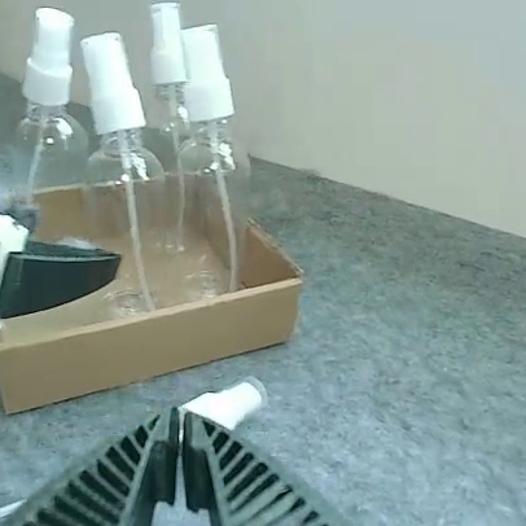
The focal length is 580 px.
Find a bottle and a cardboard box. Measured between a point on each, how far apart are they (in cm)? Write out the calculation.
Bottle: at (215, 165), depth ≈ 29.4 cm
Cardboard box: at (57, 355), depth ≈ 25.8 cm
Difference across the image ≈ 11.6 cm
Depth difference = 29.4 - 25.8 = 3.6 cm
Total distance = √(difference across the image² + depth difference²) = √(11.6² + 3.6²) = 12.1 cm
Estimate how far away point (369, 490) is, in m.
0.245
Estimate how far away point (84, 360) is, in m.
0.266
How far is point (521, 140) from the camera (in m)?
0.396
